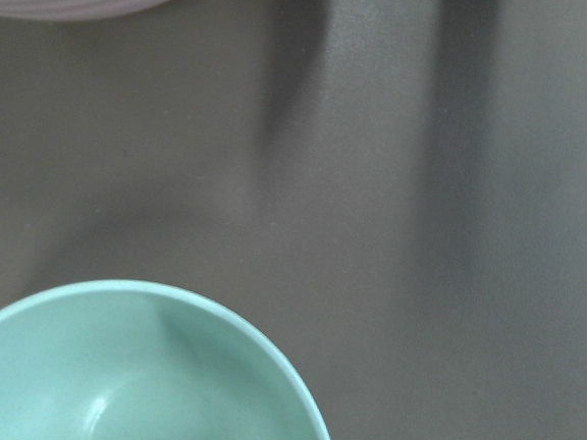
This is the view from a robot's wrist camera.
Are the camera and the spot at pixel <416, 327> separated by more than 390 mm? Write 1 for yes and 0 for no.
0

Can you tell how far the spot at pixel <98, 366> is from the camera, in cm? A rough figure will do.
17 cm.

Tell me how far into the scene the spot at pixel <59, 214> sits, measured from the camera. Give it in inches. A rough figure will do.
7 in.

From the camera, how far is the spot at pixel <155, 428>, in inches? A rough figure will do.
7 in.

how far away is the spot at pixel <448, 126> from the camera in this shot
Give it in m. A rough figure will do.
0.19 m.

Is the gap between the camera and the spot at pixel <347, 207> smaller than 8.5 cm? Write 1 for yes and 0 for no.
0

